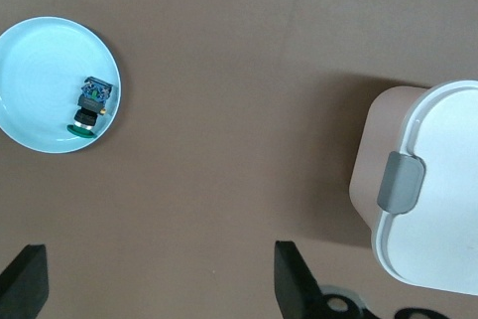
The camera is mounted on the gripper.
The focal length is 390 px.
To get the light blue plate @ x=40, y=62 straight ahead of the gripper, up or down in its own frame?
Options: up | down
up
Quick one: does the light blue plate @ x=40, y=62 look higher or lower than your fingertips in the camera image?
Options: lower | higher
higher
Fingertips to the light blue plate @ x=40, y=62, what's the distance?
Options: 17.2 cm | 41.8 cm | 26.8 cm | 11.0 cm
41.8 cm
